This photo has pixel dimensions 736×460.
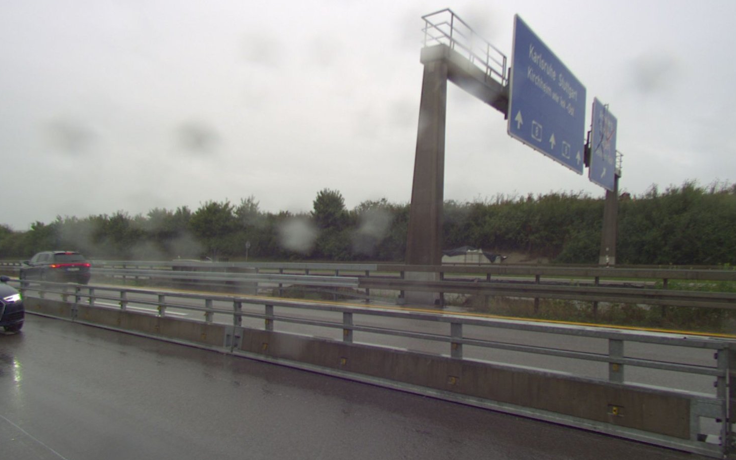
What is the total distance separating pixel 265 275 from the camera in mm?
17930

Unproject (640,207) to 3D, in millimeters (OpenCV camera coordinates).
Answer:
(18182, -1427, 34684)

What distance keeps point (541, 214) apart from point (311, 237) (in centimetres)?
2359

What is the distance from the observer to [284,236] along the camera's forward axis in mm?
54476

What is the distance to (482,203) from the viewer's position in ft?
155

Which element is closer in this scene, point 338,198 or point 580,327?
point 580,327

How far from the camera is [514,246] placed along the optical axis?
4117 cm

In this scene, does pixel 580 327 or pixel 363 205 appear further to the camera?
pixel 363 205

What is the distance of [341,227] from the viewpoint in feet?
167

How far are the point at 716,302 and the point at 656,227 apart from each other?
26.3m

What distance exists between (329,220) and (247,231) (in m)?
12.5

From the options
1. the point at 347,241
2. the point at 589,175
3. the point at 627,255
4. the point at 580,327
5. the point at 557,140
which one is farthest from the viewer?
the point at 347,241

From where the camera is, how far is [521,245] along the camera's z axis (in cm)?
4061

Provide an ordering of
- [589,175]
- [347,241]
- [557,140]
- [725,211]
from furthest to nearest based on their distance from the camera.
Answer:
[347,241], [725,211], [589,175], [557,140]

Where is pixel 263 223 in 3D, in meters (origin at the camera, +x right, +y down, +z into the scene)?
(-12.43, -0.72, 59.01)

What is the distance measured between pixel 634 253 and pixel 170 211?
61.3 meters

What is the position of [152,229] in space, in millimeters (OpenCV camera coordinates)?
(-30739, -9, 70645)

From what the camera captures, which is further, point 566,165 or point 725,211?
point 725,211

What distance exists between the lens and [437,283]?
13718mm

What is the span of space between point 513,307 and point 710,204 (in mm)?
26287

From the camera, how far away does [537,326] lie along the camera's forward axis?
10260 mm

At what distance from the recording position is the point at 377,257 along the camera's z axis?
4687 cm

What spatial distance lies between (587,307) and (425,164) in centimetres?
622
